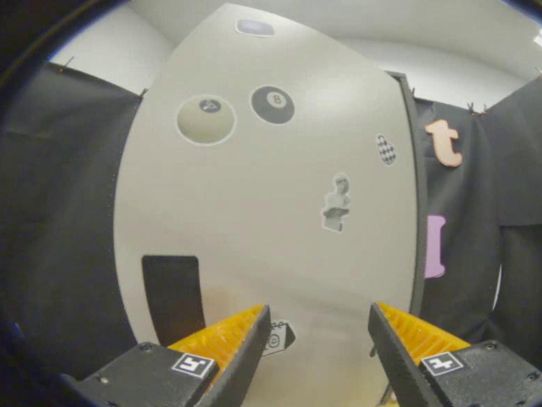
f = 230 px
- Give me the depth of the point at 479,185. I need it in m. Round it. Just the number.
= 0.76
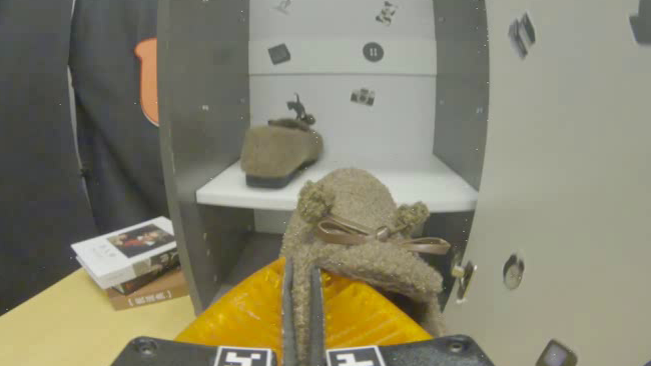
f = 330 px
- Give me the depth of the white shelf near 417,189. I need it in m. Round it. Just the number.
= 0.44
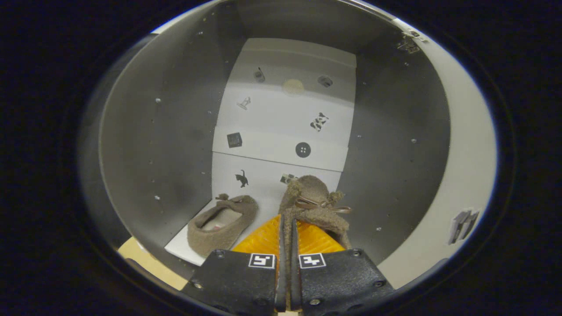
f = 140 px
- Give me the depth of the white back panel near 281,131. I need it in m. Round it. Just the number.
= 0.34
